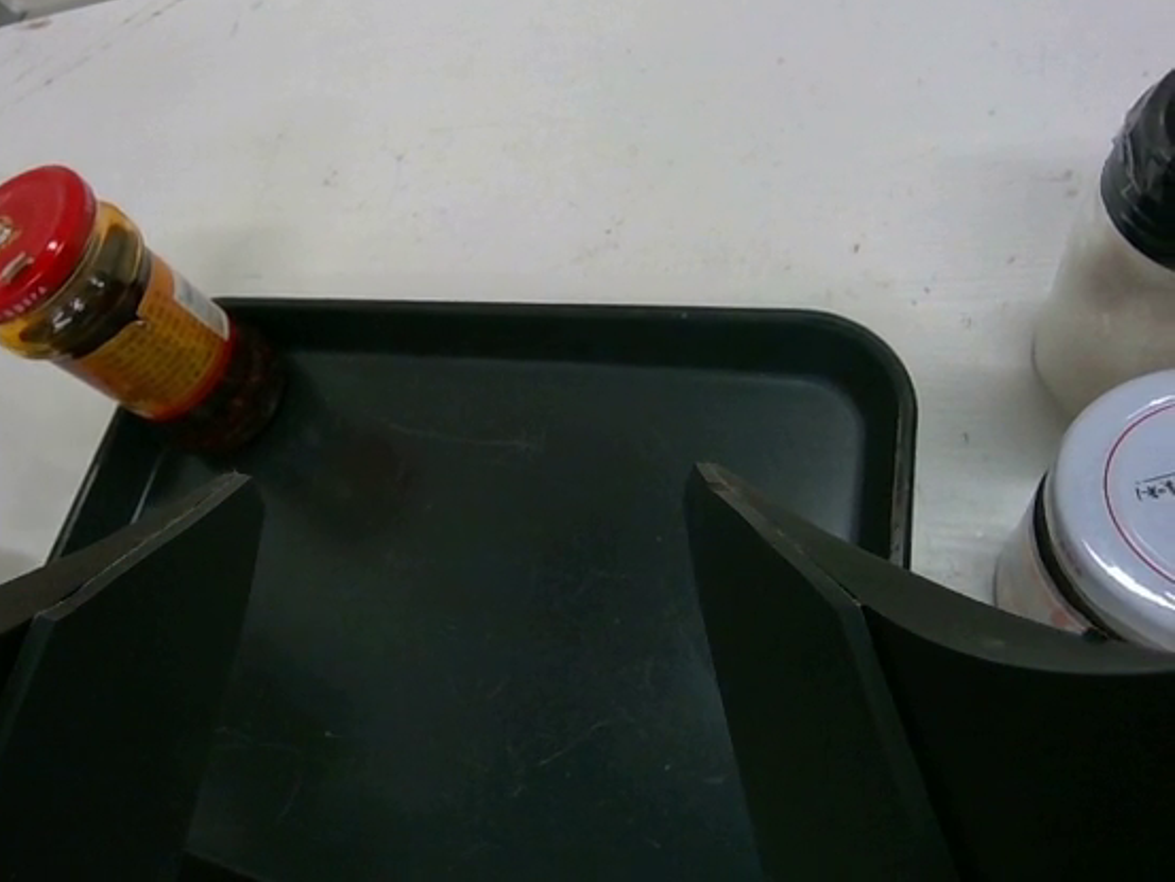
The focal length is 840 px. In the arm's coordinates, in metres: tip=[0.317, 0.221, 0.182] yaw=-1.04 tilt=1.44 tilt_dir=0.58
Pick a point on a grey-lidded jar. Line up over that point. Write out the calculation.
Grey-lidded jar: at (1137, 502)
Going straight down, the gripper lands at: (663, 678)
Offset right in the picture: about 0.118 m
Offset up in the picture: about 0.004 m
Picture right, in the arm's axes = (cos(yaw), sin(yaw)) = (cos(-1.04), sin(-1.04)) = (0.506, -0.862)
Picture up, in the arm's axes = (-sin(yaw), cos(yaw)) = (0.862, 0.506)
Move = offset right * picture right + offset up * picture up = 0.118 * (0.506, -0.862) + 0.004 * (0.862, 0.506) = (0.063, -0.100) m
Target = tip + move = (0.317, 0.221) + (0.063, -0.100) = (0.380, 0.121) m
Length of the move = sqrt(0.063^2 + (-0.100)^2) = 0.118 m
Already lined up (within 0.02 m)? 0.118 >= 0.02, so no
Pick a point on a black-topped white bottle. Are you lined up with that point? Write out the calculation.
Black-topped white bottle: at (1122, 268)
Going straight down, the gripper lands at: (663, 678)
Offset right in the picture: about 0.143 m
Offset up in the picture: about 0.069 m
Picture right, in the arm's axes = (cos(yaw), sin(yaw)) = (cos(-1.04), sin(-1.04)) = (0.506, -0.862)
Picture up, in the arm's axes = (-sin(yaw), cos(yaw)) = (0.862, 0.506)
Move = offset right * picture right + offset up * picture up = 0.143 * (0.506, -0.862) + 0.069 * (0.862, 0.506) = (0.132, -0.088) m
Target = tip + move = (0.317, 0.221) + (0.132, -0.088) = (0.449, 0.133) m
Length of the move = sqrt(0.132^2 + (-0.088)^2) = 0.159 m
Lined up (within 0.02 m)? 0.159 >= 0.02, so no
